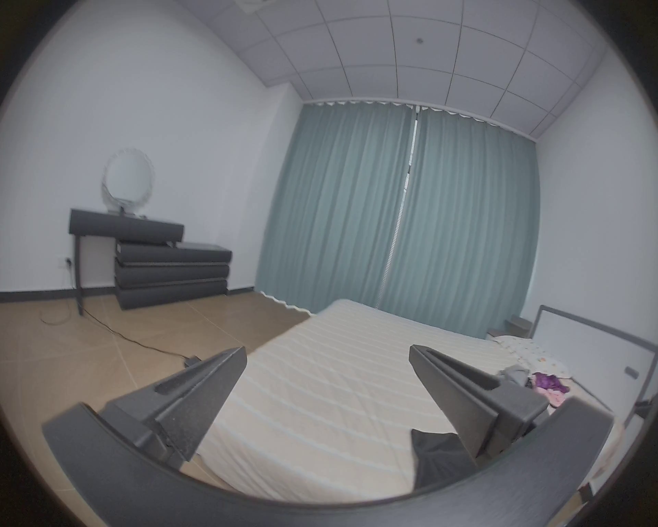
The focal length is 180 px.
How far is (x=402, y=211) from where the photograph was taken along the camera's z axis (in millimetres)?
1773

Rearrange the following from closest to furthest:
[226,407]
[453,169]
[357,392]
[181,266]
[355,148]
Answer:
[226,407]
[357,392]
[181,266]
[453,169]
[355,148]

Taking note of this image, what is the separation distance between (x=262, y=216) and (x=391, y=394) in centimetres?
229.6

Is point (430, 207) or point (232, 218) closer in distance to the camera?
point (430, 207)

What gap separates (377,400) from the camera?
0.48 m

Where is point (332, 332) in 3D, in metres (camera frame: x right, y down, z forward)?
(0.020, 0.371, 0.923)

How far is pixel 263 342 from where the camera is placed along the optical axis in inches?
52.26

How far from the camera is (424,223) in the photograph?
170.2 cm

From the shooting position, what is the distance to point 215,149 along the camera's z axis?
5.355 feet

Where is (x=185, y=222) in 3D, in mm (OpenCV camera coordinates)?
(-1583, -456, 1618)

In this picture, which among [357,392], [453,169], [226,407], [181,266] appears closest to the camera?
[226,407]

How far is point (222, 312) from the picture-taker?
61.61 inches

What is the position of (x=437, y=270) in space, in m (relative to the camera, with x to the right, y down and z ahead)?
(1.127, 0.067, 1.669)

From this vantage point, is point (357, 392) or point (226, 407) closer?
point (226, 407)

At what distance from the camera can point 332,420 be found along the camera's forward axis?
0.38 m

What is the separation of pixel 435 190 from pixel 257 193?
2057mm

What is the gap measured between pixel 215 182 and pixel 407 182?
2221 millimetres

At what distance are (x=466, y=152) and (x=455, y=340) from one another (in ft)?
6.53

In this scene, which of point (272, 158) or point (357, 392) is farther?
point (272, 158)

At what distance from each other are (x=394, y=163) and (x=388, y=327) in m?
1.72

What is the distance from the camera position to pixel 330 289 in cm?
203.1

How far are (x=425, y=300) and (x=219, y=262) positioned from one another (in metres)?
2.28

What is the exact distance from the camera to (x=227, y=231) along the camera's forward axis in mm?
1989
